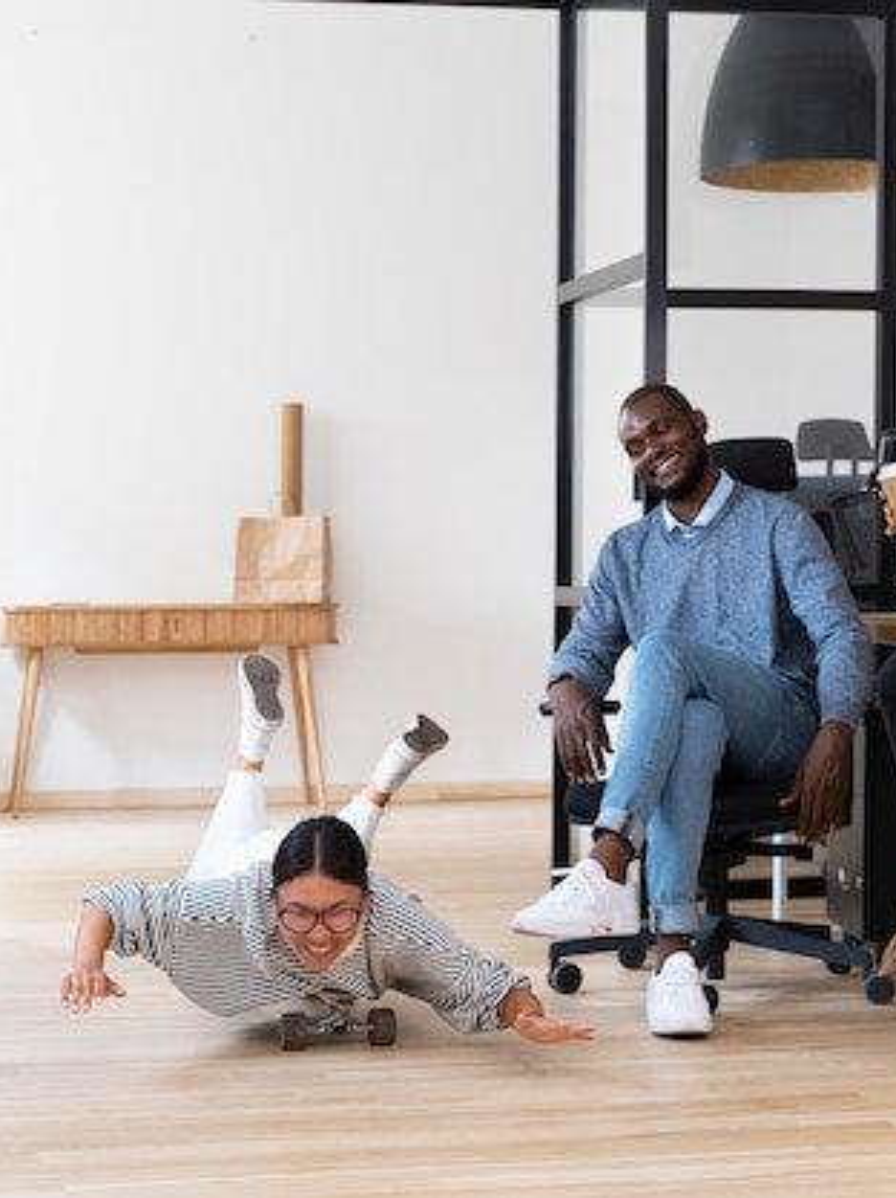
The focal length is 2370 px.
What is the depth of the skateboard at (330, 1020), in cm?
395.7
